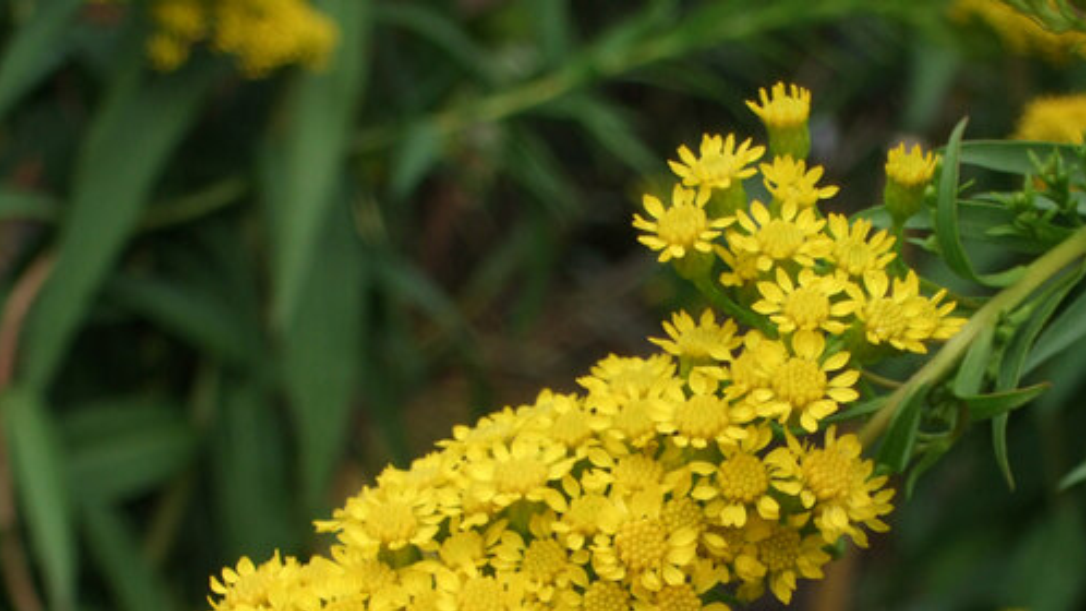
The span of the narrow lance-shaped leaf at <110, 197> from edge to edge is 1.2 centimeters.
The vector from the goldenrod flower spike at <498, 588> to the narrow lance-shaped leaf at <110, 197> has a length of 19.3 centimeters.
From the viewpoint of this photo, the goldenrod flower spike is 28.3 centimeters away.
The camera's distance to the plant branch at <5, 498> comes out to 44.4 centimeters.
